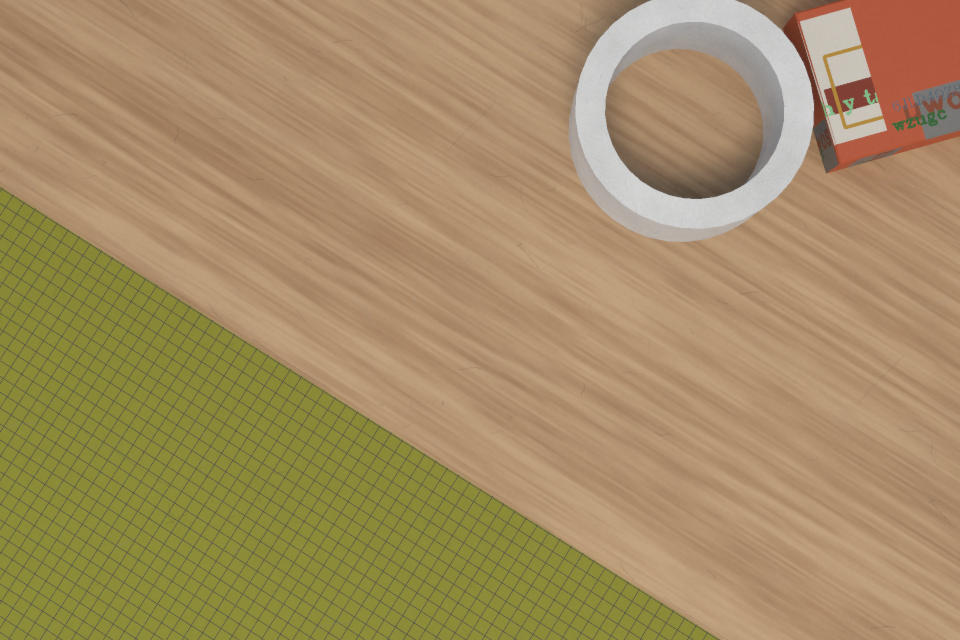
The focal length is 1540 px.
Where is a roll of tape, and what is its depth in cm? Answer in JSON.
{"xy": [734, 47], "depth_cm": 67.4}
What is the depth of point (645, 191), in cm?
64.9
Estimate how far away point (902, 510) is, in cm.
68.9
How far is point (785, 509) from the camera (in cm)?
68.8
